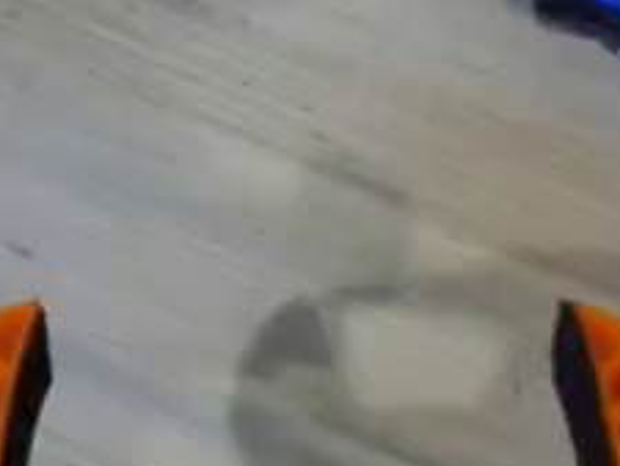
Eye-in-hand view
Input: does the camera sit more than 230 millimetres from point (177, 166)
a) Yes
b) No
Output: a
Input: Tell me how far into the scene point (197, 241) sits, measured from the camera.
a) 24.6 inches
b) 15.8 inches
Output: b
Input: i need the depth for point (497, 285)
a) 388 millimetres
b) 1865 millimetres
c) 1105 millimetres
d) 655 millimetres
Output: a
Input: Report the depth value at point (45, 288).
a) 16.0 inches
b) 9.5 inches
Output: a
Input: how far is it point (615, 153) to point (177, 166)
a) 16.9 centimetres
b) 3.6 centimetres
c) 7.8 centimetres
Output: a
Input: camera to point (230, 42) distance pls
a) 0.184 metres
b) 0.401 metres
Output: b
